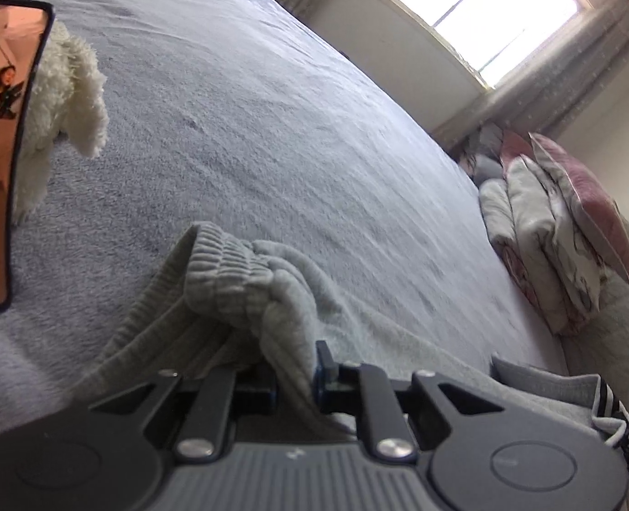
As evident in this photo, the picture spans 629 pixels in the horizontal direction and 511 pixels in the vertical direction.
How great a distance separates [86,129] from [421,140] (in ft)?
4.097

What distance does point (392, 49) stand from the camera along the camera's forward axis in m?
2.130

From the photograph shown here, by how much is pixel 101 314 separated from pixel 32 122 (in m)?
0.115

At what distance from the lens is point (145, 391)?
83 millimetres

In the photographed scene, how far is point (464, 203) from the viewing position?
1.069 meters

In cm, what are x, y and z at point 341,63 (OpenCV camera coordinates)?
(11.5, -76.8, 120.9)

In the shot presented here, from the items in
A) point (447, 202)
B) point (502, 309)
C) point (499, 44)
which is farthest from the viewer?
point (499, 44)

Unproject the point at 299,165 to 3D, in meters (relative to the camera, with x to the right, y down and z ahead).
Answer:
(-0.018, -0.116, 0.426)

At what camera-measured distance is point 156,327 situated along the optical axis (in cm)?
15.5

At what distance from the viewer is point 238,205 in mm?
302

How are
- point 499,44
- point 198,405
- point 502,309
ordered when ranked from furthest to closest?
point 499,44, point 502,309, point 198,405

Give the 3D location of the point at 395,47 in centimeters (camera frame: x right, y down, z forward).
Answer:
(61.4, -152.3, 211.6)

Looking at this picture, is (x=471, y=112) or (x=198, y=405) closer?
(x=198, y=405)

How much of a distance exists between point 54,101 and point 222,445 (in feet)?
0.592

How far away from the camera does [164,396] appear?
7.6 centimetres

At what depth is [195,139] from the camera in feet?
1.034

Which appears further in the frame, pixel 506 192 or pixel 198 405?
pixel 506 192

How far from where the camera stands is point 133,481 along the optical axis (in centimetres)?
4.4

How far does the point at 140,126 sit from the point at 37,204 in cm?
14.8

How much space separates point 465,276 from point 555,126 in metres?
2.296

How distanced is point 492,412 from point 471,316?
1.699 feet

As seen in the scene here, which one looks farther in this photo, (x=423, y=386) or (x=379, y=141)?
(x=379, y=141)

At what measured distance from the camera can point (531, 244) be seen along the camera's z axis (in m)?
0.923
